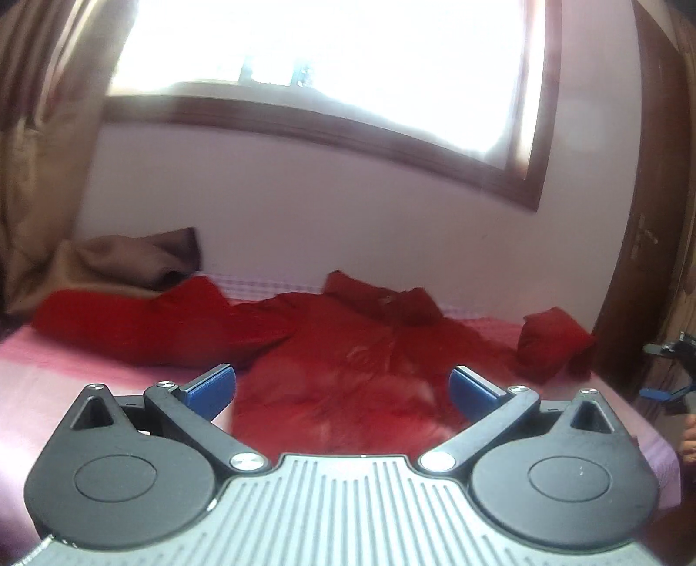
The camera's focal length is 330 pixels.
Please report the distance between the lens and the brown cloth seen at 121,257.
20.5 in
Is the spot at 236,144 more distant from the camera than 14 in?
yes
Is it the case that the spot at 344,514 lies farther from the camera than the spot at 185,178?
no
How far would I have to move to get from the spot at 586,110 to the brown cloth seen at 121,257 in a straight line?
50.4 in
Need depth of the spot at 244,157 from the camera.
25.1 in
i need the depth for the spot at 267,210
27.0 in
i need the depth for the spot at 213,140
24.1 in
From where this photo was taken, how far away is the spot at 586,110?
25.9 in
